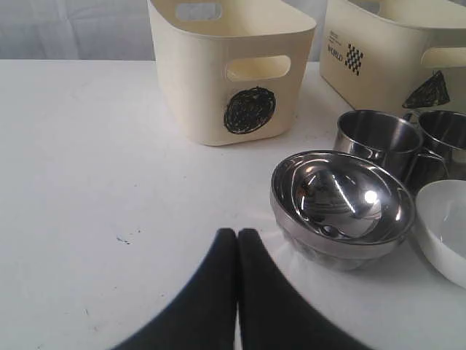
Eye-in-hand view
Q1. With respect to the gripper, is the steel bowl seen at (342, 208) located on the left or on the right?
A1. Right, no doubt.

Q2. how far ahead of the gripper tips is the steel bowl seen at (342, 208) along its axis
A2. It's 17.6 centimetres.

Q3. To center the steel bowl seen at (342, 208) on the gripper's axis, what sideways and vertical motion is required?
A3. Move 9.4 centimetres right and 7.7 centimetres down.

